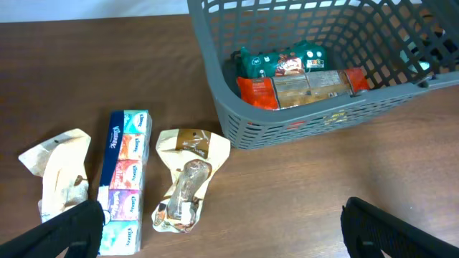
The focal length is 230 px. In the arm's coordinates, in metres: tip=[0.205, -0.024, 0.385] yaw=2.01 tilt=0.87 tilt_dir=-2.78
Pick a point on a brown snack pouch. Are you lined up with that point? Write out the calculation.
Brown snack pouch: pixel (187, 180)
Where the gripper would land if lowered straight down: (209, 226)
Error right in the image ≈ -0.047 m
Error up in the image ≈ 0.081 m
Image right, in the arm's axes = (cos(yaw), sin(yaw)) = (cos(2.01), sin(2.01)) = (-0.425, 0.905)
Image up, in the arm's axes = (-sin(yaw), cos(yaw)) = (-0.905, -0.425)
Move = error right × image right + error up × image up = -0.047 × (-0.425, 0.905) + 0.081 × (-0.905, -0.425) = (-0.053, -0.077) m
Target = tip + move = (0.205, -0.024) + (-0.053, -0.077) = (0.152, -0.101) m
Distance to move = √((-0.053)² + (-0.077)²) = 0.093 m
Lined up (within 0.02 m)? 0.093 ≥ 0.02, so no
